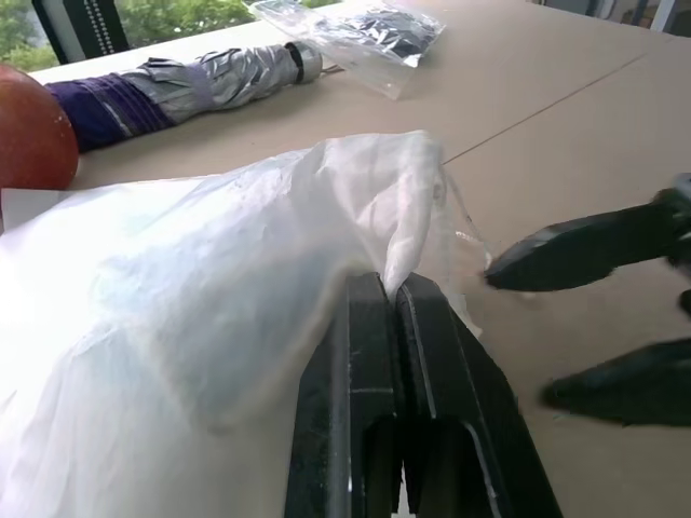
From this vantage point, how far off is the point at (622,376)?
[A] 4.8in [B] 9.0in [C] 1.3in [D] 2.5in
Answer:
A
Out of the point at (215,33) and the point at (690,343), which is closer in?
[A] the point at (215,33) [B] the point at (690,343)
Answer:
B
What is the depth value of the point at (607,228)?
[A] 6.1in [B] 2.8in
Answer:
A
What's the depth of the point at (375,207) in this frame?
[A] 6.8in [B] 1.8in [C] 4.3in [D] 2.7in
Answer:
C
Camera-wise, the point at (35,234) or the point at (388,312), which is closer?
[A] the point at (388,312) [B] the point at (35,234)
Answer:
A
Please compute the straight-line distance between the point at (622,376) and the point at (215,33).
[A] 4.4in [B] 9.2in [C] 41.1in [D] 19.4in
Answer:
D
